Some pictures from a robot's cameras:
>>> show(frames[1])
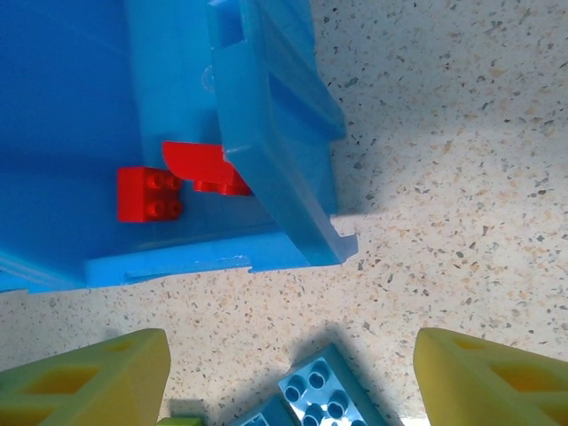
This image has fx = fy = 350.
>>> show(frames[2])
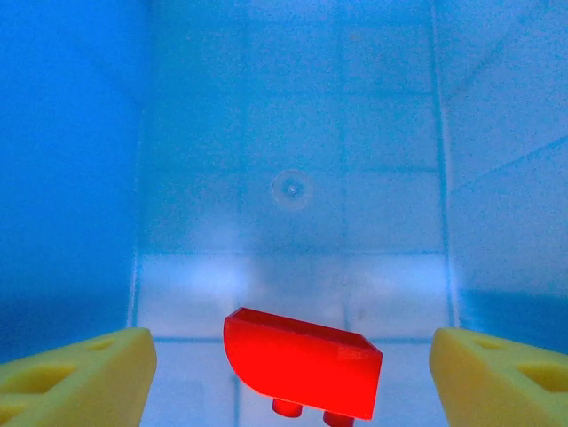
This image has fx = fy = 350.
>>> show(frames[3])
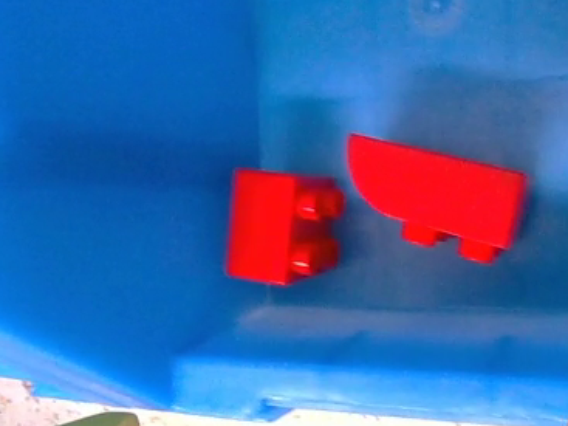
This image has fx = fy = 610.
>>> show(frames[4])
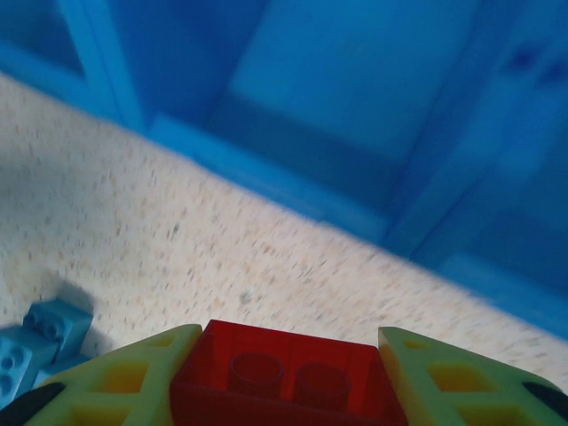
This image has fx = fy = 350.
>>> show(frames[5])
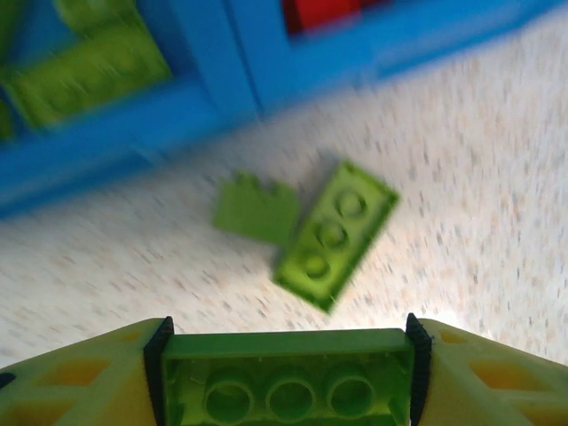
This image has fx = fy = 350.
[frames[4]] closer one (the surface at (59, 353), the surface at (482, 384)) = the surface at (482, 384)
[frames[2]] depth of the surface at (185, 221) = 16.3 centimetres
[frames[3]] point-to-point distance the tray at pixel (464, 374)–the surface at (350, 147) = 6.5 centimetres
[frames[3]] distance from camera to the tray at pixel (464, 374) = 13.3 centimetres
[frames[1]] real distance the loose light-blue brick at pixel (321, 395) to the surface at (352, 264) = 6.8 centimetres
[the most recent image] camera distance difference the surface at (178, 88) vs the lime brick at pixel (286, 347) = 2.6 centimetres
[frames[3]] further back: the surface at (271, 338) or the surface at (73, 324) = the surface at (271, 338)
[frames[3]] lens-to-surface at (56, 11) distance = 13.8 centimetres
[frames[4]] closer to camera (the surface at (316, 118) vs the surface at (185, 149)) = the surface at (185, 149)
